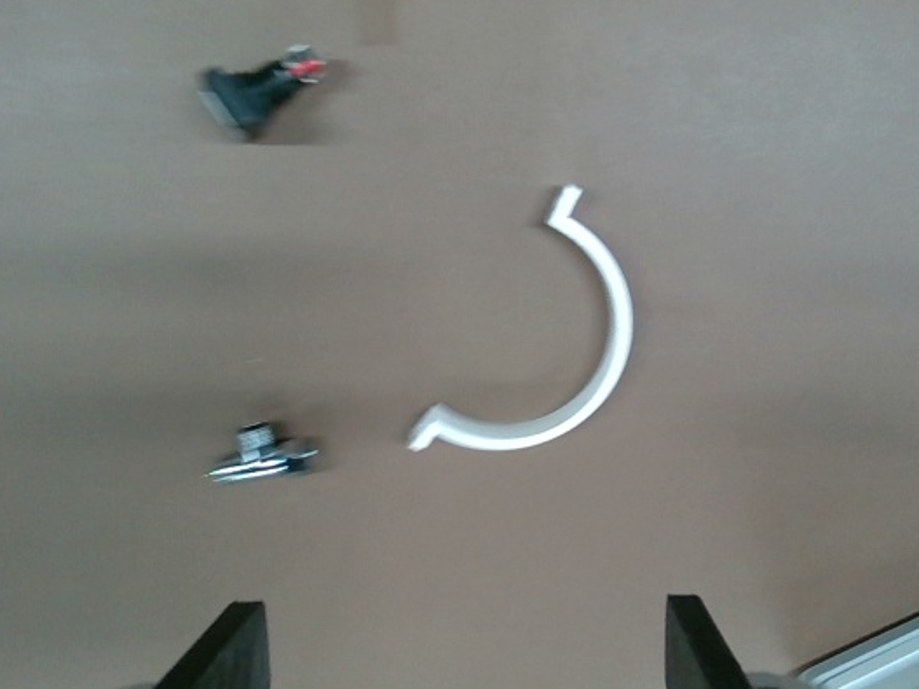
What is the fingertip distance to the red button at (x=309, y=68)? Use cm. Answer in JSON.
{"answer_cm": 32.8}
